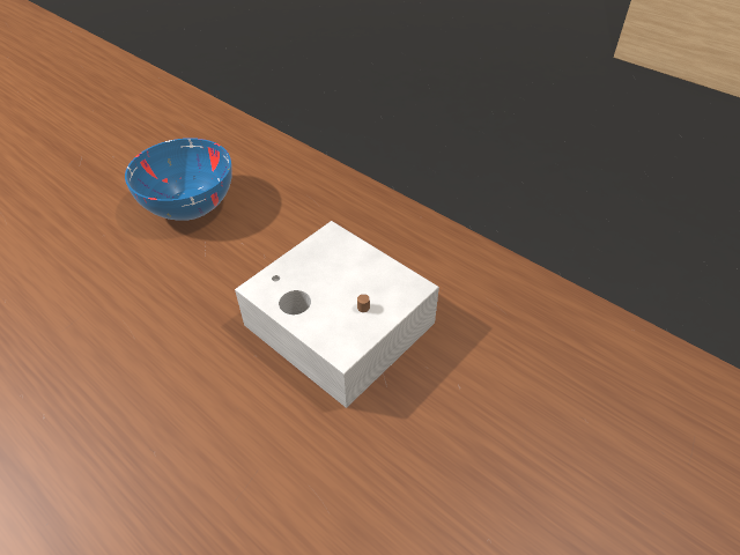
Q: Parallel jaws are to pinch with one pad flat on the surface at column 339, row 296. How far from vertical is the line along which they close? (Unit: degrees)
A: 0
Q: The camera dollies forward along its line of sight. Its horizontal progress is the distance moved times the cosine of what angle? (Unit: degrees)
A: 47
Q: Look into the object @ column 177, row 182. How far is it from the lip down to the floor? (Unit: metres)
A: 0.05
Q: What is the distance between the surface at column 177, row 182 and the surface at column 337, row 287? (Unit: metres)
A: 0.28
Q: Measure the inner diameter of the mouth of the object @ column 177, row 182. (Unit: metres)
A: 0.11
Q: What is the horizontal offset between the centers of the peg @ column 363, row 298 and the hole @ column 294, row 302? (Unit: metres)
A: 0.06
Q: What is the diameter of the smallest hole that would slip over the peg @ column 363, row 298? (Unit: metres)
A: 0.01
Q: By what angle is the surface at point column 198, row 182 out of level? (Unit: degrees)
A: 42
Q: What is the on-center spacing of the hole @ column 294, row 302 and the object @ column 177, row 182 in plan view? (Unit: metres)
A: 0.24
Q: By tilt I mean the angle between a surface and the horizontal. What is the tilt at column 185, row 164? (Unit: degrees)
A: 59
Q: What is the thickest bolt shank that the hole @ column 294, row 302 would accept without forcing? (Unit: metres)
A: 0.03
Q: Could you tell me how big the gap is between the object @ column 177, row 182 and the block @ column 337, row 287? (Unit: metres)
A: 0.12
